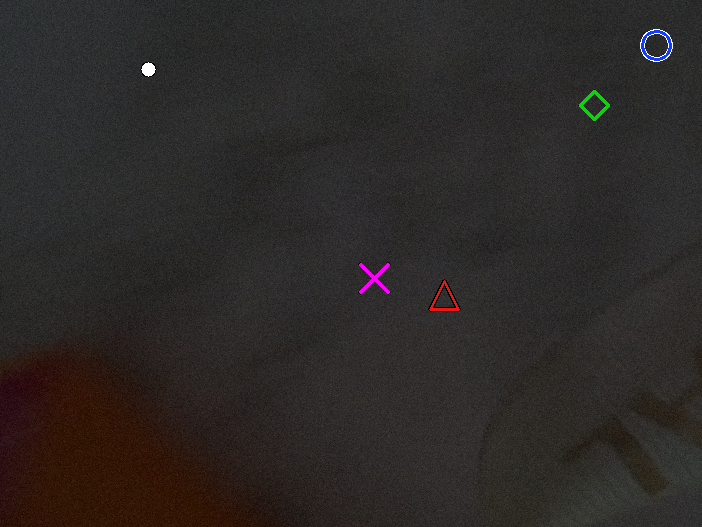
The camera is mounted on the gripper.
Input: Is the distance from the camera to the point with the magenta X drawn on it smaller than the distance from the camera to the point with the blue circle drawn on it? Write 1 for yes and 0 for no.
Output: 0
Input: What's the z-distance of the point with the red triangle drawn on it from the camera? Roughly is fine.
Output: around 214 millimeters
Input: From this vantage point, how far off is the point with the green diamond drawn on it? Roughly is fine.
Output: around 185 millimeters
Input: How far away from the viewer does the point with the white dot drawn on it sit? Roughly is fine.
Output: around 244 millimeters
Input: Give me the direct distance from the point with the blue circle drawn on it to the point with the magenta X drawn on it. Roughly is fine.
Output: around 92 millimeters
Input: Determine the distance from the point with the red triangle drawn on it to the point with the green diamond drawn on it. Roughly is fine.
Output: around 61 millimeters
